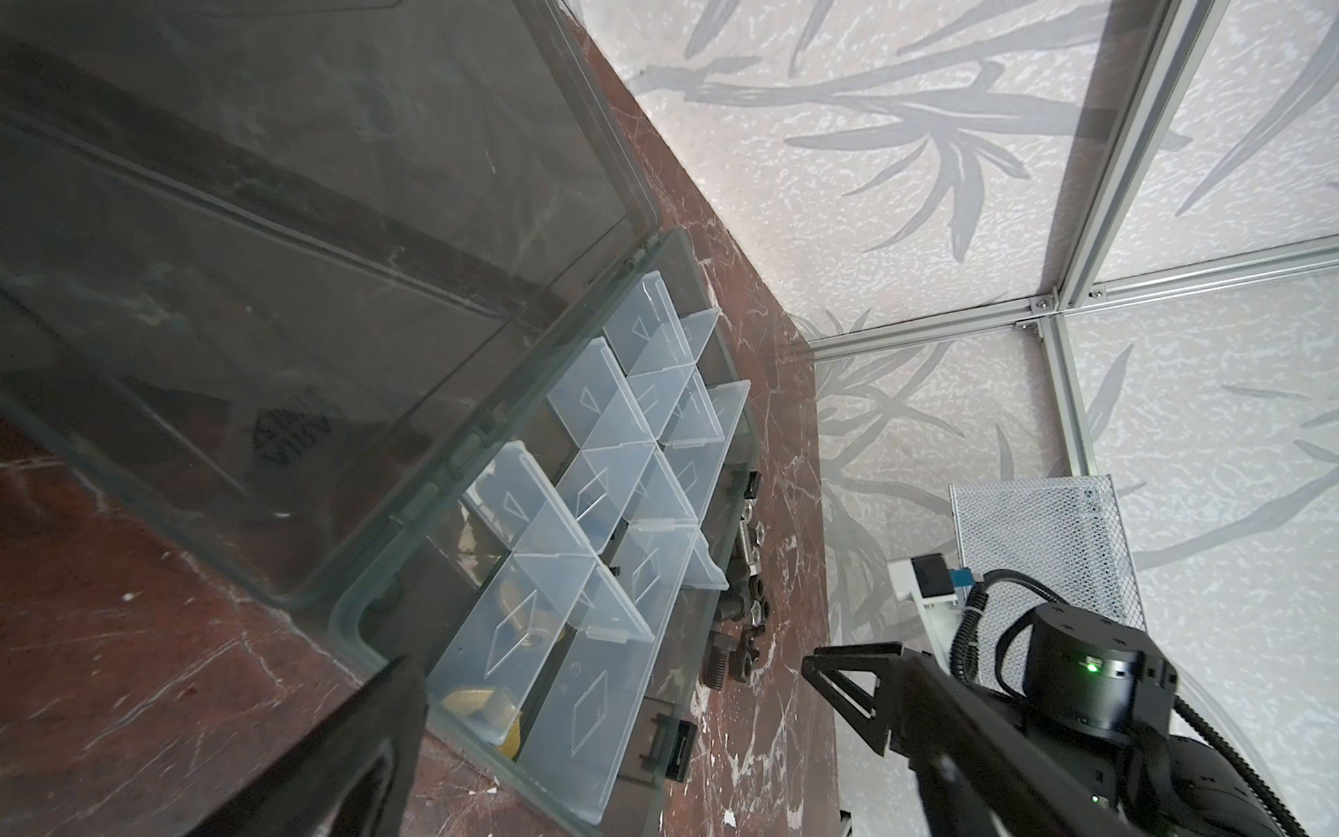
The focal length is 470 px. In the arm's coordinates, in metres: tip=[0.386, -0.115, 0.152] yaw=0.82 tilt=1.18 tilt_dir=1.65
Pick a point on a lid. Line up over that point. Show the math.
Lid: pixel (290, 253)
Spot straight below the gripper: (314, 637)
Error right in the image ≈ -0.031 m
Error up in the image ≈ 0.123 m
Image right, in the arm's axes = (cos(yaw), sin(yaw)) = (cos(0.82), sin(0.82)) = (0.682, 0.731)
Image up, in the arm's axes = (-sin(yaw), cos(yaw)) = (-0.731, 0.682)
Move = error right × image right + error up × image up = -0.031 × (0.682, 0.731) + 0.123 × (-0.731, 0.682) = (-0.111, 0.061) m
Goal = tip + move = (0.386, -0.115) + (-0.111, 0.061) = (0.275, -0.054) m
Distance to move = √((-0.111)² + 0.061²) = 0.127 m
Lined up before the move (within 0.02 m)? 0.127 ≥ 0.02, so no
